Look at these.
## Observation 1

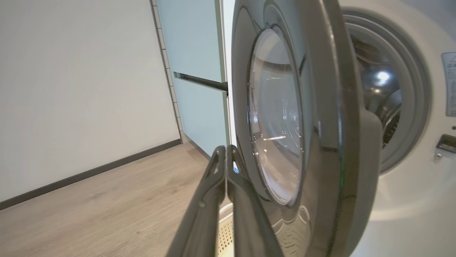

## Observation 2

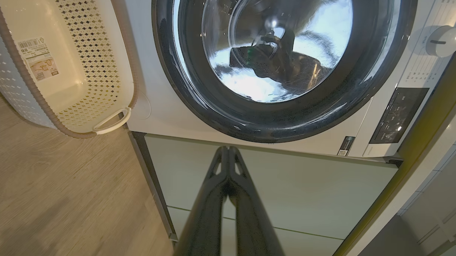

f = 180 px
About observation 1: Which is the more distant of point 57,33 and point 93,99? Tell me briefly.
Point 93,99 lies farther out.
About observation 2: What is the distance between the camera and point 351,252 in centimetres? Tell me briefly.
About 67.6 centimetres.
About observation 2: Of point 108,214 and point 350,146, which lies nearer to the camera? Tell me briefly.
I'd say point 350,146.
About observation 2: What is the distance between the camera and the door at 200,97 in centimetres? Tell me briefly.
Roughly 45.0 centimetres from the viewpoint.
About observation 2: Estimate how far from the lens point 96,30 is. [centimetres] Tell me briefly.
Approximately 41.4 centimetres.
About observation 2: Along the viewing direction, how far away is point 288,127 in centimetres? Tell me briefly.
Point 288,127 sits about 43.6 centimetres away.
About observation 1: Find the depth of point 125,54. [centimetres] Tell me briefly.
Looks like 93.5 centimetres.
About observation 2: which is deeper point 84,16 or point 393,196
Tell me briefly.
Looks like point 393,196.
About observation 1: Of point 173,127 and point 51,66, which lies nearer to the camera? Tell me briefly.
It's point 51,66.
